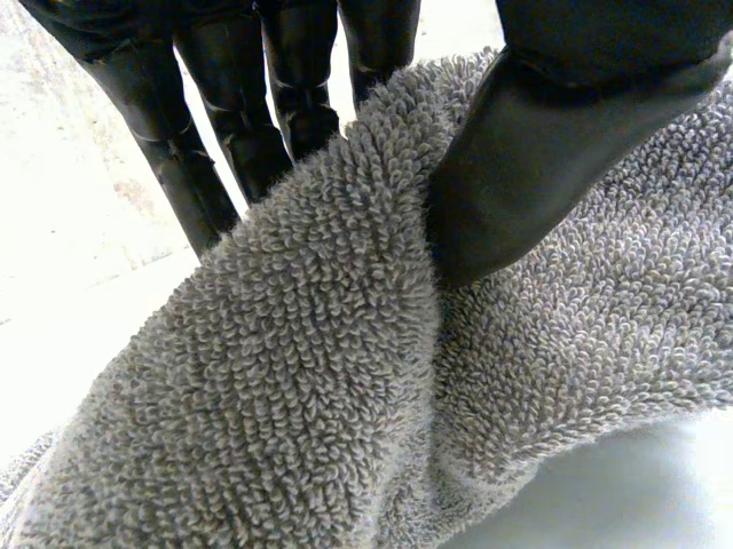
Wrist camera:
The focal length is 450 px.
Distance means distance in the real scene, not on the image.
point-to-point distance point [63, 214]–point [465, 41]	90 centimeters
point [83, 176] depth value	58 centimeters
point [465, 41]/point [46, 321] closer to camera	Point [46, 321]
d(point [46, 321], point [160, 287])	14 centimeters
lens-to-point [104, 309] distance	54 centimeters
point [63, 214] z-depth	57 centimeters
